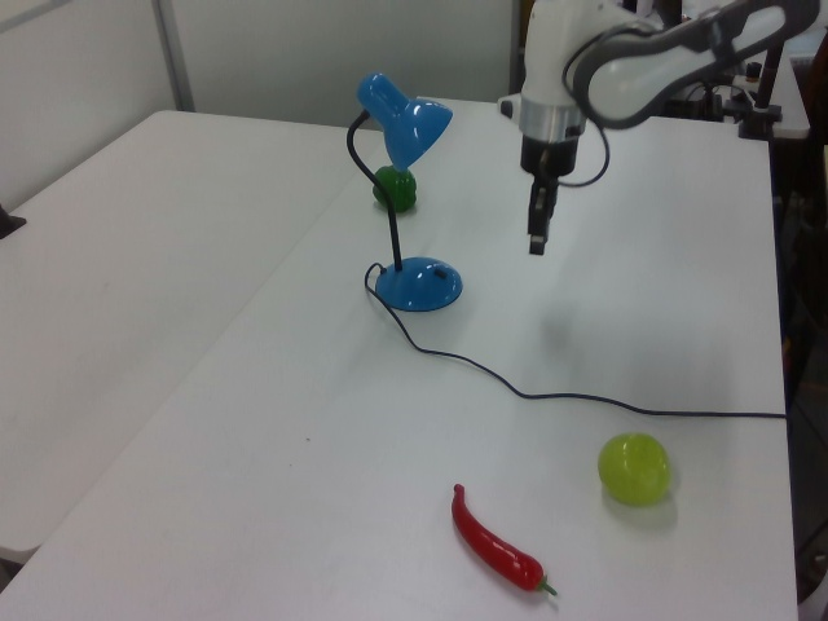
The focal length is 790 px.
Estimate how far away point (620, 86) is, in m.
0.861
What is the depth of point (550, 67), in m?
0.962
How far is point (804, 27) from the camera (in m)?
0.811
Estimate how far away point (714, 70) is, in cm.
84.4
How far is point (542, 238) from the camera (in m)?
1.106
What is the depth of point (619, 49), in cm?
85.8
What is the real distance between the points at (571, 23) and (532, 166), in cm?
19.0
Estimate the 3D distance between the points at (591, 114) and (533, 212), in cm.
18.0
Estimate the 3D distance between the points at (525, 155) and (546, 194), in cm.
5.9
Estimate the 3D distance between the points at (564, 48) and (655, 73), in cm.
13.6
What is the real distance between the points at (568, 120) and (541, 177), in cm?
8.6
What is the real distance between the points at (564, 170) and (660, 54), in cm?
22.9
